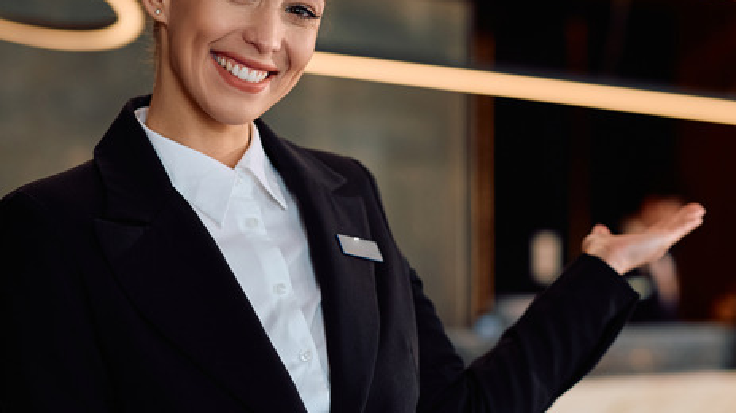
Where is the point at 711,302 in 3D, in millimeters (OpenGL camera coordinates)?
(2056, -578, -6872)

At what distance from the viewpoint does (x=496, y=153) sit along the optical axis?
6.52 meters

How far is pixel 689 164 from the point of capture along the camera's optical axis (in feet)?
23.0

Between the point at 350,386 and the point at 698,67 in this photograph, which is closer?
the point at 350,386

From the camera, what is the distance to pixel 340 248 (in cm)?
110

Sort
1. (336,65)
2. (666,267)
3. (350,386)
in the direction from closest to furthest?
(350,386) < (336,65) < (666,267)

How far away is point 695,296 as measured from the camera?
6963mm

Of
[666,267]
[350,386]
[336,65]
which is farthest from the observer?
[666,267]

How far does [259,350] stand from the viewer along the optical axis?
98cm

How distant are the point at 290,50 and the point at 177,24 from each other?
101 mm

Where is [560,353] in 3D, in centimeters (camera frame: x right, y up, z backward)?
(21, -16, -125)

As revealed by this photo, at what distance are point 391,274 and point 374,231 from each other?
6 cm

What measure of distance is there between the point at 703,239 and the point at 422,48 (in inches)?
86.8

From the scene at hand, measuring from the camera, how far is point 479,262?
20.9ft

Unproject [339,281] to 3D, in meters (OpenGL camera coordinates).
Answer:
(-0.03, -0.07, -1.08)

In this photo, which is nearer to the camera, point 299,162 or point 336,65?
point 299,162

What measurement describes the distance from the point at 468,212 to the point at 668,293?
1.14 m

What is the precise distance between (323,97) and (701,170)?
255cm

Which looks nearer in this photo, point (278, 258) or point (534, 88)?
point (278, 258)

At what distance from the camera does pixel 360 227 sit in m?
1.17

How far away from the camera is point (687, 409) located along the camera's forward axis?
348 centimetres

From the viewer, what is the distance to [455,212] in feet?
20.2

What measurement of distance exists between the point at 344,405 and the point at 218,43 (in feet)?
1.10
